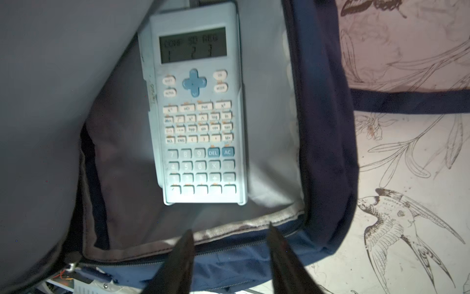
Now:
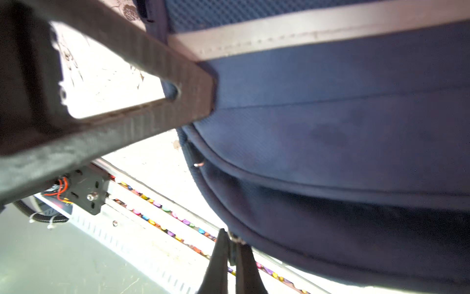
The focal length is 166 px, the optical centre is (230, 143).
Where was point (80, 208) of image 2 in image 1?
[79, 281]
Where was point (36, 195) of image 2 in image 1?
[47, 281]
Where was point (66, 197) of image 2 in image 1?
[68, 276]
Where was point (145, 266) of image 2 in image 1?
out of view
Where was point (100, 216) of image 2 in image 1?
[93, 284]
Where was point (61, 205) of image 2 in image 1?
[66, 283]
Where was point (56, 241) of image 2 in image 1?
out of view
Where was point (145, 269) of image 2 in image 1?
out of view
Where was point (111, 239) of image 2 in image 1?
out of view
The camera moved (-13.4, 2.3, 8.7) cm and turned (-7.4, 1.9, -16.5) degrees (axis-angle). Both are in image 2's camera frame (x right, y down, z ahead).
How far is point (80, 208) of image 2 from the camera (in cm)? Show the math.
In image 1: (79, 281)
Lens distortion: small, but non-square pixels can throw off triangulation
Depth by eye ≈ 26.8 cm
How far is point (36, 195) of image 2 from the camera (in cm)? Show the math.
In image 1: (47, 281)
Lens distortion: small, but non-square pixels can throw off triangulation
Depth by eye ≈ 29.2 cm
